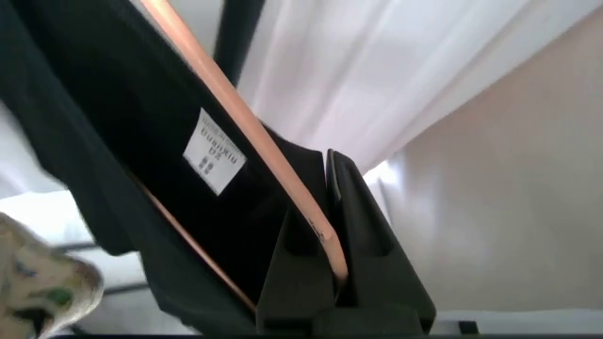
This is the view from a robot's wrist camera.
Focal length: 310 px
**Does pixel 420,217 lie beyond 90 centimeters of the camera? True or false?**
True

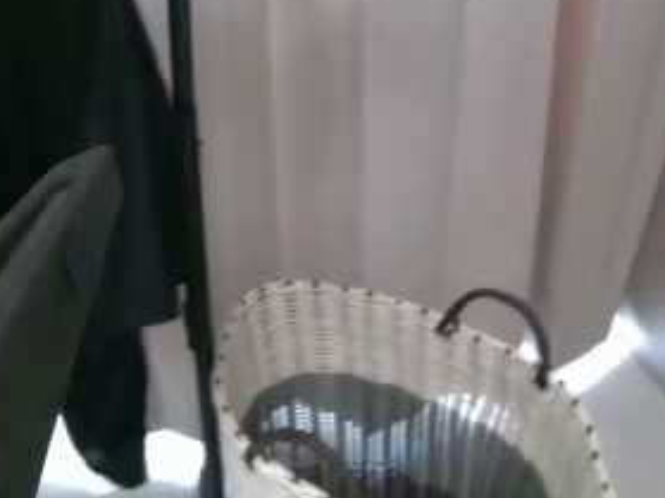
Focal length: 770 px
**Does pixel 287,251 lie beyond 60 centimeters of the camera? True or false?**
True

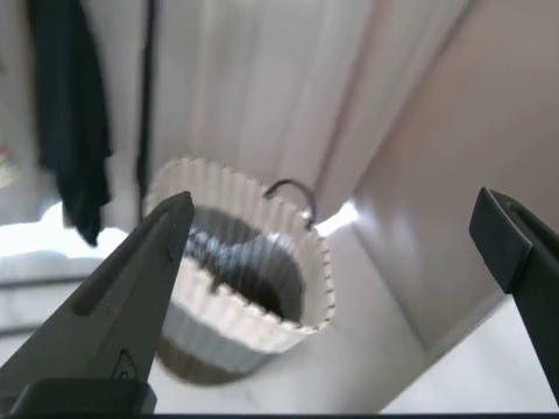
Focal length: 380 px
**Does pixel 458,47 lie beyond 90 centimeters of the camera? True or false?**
True

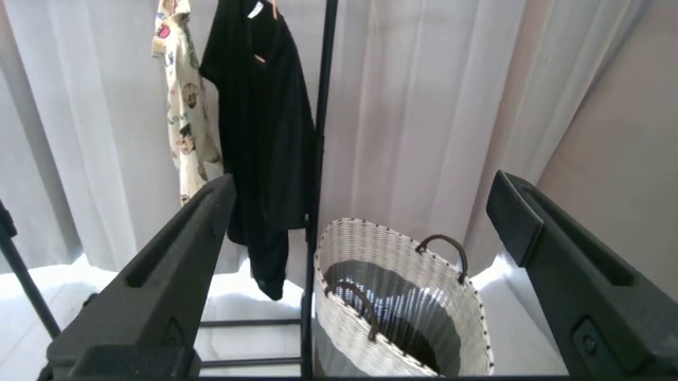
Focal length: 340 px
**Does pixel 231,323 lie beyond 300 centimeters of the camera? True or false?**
False

